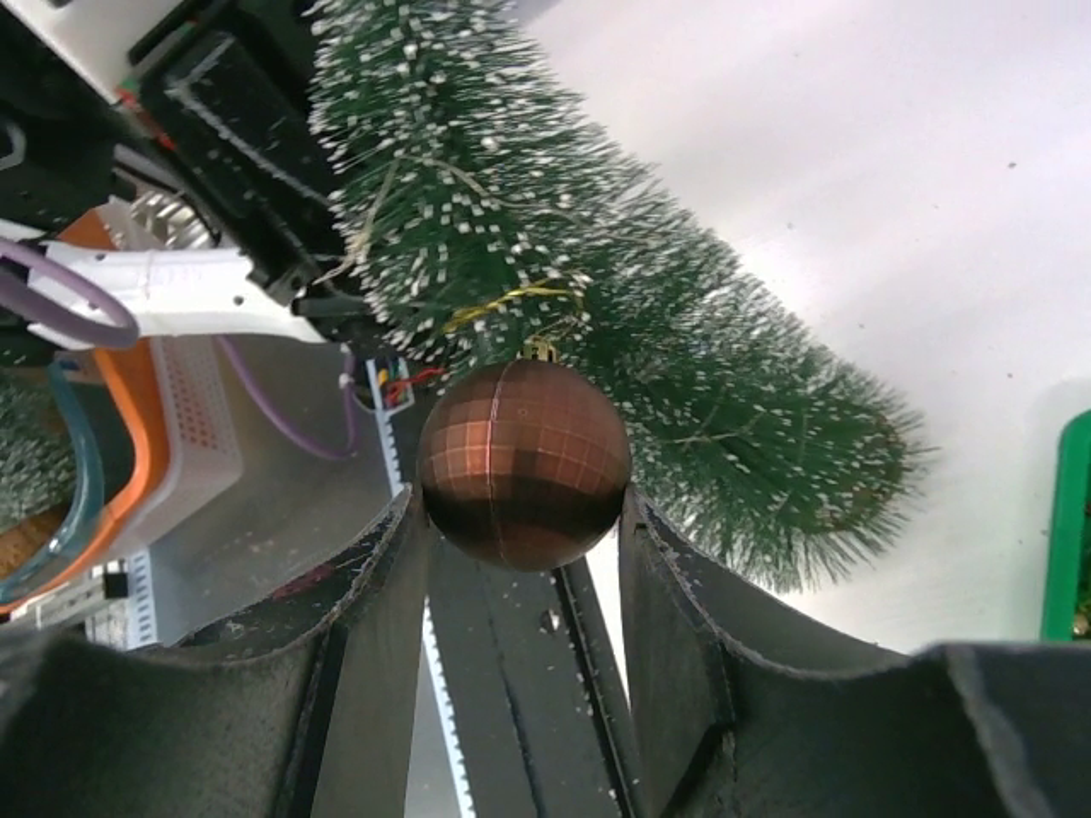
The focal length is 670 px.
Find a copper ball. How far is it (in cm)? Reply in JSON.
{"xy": [524, 467], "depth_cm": 13.0}
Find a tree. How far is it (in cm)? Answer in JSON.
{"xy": [498, 222], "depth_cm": 15.9}
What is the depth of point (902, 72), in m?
0.44
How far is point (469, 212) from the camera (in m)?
0.16
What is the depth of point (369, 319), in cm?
45.9
